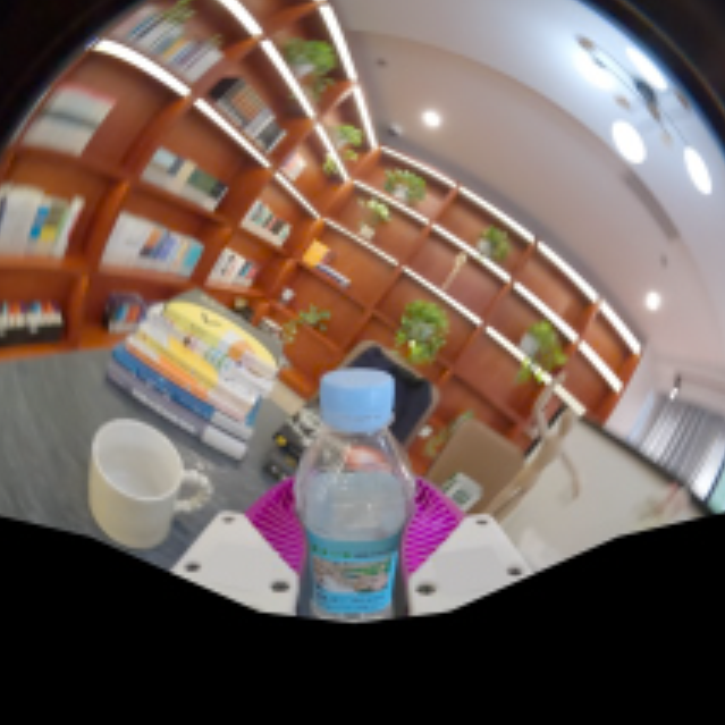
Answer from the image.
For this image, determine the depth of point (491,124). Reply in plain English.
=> 4.3 ft from the camera.
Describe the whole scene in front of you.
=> A clear bottle with a blue cap is right in front of me, near a grey table that holds a white mug and a stack of books. Behind the table, reddish-brown wooden shelves with strip lights hold books and green plants. There are also chairs, a whitish board-like surface on the right, and lights on the ceiling.
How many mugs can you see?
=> I can see one mug.
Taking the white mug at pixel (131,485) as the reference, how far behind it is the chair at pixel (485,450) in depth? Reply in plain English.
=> I'd say 2.8 ft.
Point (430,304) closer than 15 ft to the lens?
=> Yes
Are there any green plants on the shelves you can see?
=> Yes, there are several.
